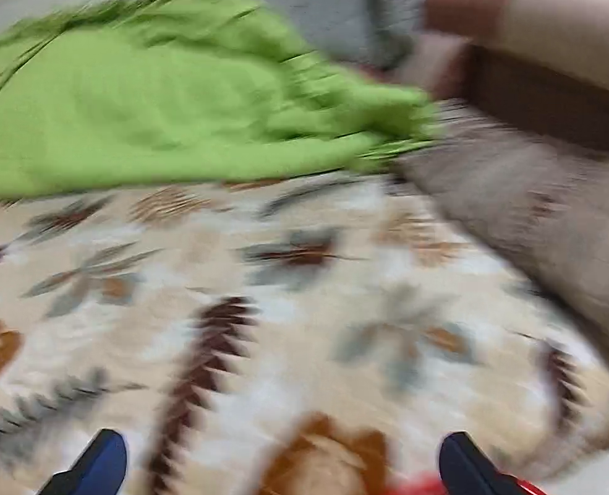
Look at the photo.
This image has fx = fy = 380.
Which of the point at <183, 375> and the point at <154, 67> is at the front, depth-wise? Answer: Going with the point at <183, 375>.
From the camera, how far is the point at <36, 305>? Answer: It's 0.345 meters away.
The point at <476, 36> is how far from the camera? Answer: The point at <476, 36> sits about 0.778 meters away.
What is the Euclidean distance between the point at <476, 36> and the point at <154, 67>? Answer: Straight line: 0.750 meters.
